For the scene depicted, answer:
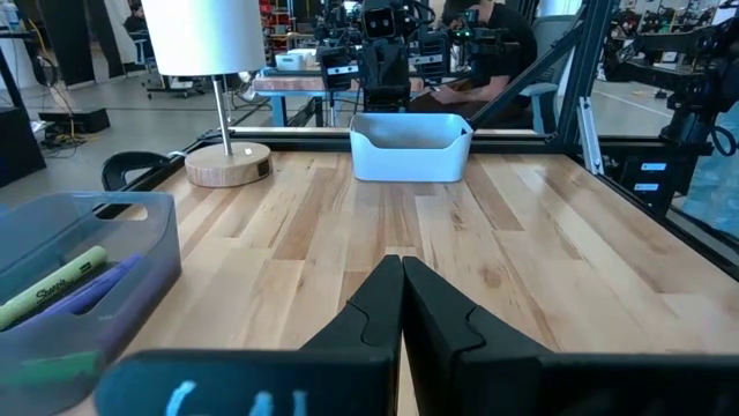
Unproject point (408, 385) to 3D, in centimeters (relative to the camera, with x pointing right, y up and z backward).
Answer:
(2.6, -12.6, -27.0)

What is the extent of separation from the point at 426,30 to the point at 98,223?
48.9 centimetres

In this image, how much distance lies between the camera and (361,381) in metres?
0.035

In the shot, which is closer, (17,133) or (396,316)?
(396,316)

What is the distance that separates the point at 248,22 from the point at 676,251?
620 mm

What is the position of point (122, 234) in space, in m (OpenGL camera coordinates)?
(-0.262, -0.024, -0.390)

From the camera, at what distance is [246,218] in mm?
495

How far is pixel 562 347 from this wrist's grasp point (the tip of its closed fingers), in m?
0.257

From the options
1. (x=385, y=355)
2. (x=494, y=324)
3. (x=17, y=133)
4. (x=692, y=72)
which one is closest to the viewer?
(x=385, y=355)

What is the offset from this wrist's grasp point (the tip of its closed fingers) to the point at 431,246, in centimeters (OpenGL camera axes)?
(5.8, -2.2, -32.5)

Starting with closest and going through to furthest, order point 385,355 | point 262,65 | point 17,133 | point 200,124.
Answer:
point 385,355, point 262,65, point 17,133, point 200,124

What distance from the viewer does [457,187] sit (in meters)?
0.589

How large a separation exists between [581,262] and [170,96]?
5.500 m

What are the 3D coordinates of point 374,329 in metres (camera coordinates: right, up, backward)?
(0.000, -0.020, -0.063)

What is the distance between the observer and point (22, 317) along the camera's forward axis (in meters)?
0.314

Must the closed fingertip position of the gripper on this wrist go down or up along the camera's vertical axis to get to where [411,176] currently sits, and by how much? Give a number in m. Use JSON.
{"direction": "up", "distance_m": 0.076}

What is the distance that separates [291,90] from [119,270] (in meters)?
1.527

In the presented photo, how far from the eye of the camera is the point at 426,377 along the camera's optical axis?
3.03 inches

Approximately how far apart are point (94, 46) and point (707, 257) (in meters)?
5.663

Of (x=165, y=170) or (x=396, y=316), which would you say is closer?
(x=396, y=316)

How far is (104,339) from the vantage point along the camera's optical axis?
0.895ft

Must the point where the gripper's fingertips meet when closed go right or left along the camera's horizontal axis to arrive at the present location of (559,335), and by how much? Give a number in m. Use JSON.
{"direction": "right", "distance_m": 0.147}

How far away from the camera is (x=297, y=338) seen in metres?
0.309

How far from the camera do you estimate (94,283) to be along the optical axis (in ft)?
1.104

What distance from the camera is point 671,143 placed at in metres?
0.743

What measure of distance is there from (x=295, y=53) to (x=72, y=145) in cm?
276.0

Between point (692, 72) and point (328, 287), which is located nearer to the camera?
point (328, 287)
